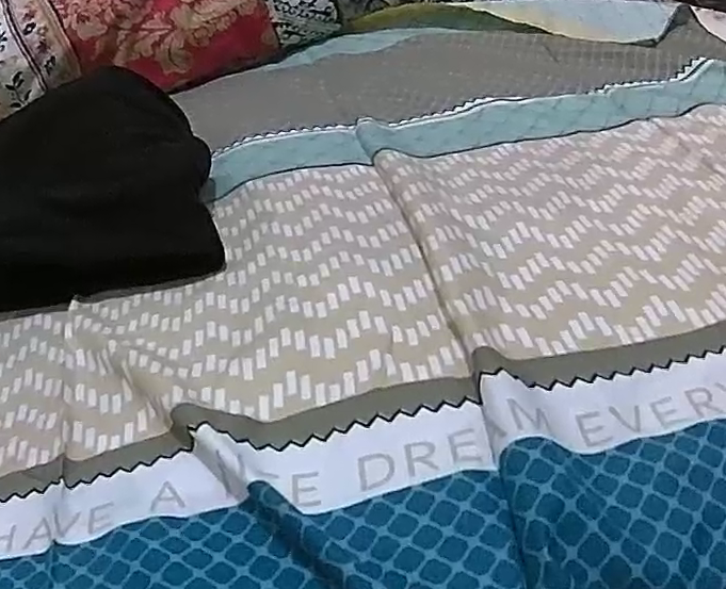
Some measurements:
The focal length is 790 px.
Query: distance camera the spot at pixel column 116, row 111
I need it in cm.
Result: 42.6 cm
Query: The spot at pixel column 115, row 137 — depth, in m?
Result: 0.419 m
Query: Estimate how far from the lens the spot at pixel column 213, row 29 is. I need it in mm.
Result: 764 mm
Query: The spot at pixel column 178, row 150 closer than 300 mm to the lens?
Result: nope
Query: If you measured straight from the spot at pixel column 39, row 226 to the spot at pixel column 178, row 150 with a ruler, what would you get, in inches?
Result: 3.3 in
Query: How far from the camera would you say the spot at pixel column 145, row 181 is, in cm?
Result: 40.8 cm
